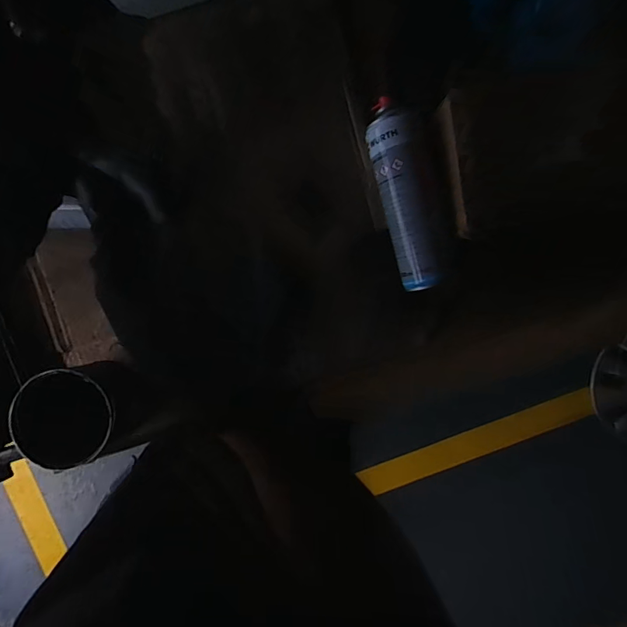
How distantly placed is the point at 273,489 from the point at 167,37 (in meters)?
0.528

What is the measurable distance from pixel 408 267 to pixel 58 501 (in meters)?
1.478

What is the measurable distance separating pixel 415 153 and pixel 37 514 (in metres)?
1.678

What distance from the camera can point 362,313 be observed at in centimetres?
49.1

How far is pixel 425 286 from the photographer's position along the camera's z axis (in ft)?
1.529

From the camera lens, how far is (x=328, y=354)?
502mm

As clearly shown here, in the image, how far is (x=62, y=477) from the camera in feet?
4.505

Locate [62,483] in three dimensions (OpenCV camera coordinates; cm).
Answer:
(-84.3, 56.9, 137.5)

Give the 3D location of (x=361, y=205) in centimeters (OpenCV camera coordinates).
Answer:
(5.8, -13.2, 50.2)

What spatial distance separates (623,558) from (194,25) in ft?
2.224

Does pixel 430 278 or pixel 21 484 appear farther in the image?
pixel 21 484

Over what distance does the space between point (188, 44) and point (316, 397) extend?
1.425 feet

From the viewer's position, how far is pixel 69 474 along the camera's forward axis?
4.478 feet

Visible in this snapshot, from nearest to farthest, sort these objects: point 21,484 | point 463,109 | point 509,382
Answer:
1. point 463,109
2. point 509,382
3. point 21,484

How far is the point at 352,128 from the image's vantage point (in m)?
0.492

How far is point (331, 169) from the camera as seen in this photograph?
1.636 feet

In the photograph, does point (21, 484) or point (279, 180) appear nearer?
point (279, 180)

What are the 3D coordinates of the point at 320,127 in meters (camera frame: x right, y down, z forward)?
(0.009, -0.222, 0.490)

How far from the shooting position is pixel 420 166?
0.466m

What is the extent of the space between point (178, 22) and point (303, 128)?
17.3 cm

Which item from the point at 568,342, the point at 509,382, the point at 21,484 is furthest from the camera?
the point at 21,484

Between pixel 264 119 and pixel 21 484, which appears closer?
pixel 264 119

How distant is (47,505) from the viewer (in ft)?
4.492
